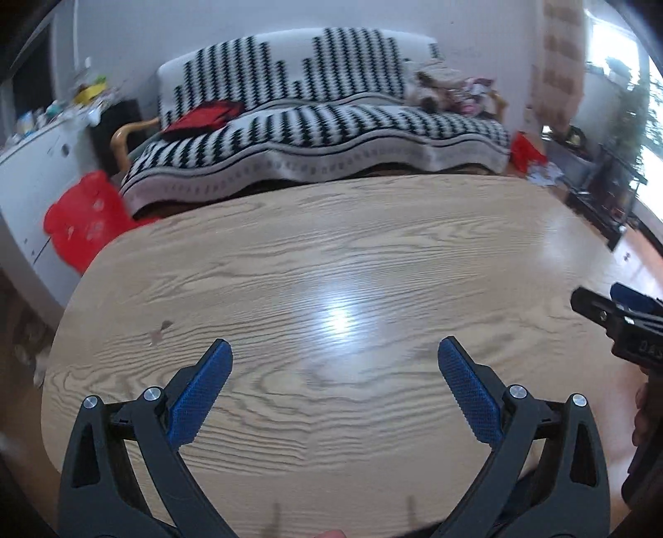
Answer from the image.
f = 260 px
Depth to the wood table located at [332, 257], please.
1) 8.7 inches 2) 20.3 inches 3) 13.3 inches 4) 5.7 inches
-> 3
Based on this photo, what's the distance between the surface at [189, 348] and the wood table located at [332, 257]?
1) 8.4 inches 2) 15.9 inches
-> 1
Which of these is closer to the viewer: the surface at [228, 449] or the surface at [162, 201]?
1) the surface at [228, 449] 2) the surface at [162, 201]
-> 1
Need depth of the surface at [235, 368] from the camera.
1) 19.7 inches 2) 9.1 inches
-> 2
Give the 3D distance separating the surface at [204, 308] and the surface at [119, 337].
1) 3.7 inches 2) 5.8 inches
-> 2
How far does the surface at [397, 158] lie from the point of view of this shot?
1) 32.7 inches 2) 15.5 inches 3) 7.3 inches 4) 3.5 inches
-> 1
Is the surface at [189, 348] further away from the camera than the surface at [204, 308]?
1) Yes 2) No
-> 2
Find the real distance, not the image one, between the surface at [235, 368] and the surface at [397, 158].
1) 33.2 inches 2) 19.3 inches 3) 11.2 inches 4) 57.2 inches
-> 1
